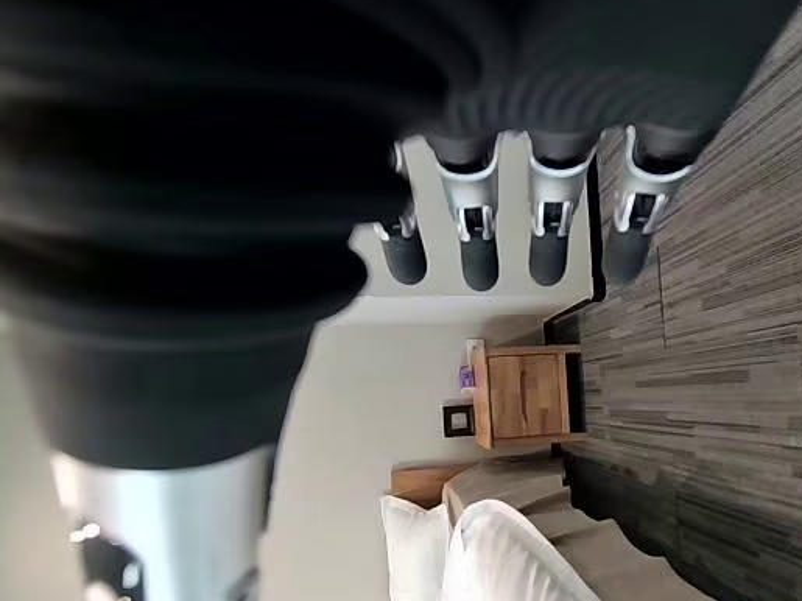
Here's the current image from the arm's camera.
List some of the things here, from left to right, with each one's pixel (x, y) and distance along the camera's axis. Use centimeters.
wooden headboard: [422, 486]; 203.4 cm
wooden nightstand: [524, 396]; 186.7 cm

